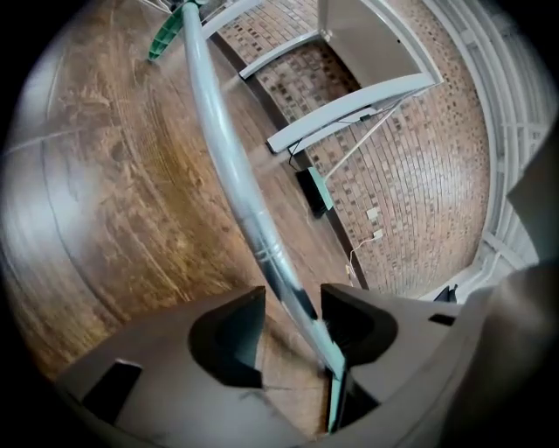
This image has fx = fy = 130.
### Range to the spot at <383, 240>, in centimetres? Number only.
110.1

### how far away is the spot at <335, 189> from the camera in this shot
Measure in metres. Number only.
0.970

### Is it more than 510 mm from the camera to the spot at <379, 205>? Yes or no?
Yes.

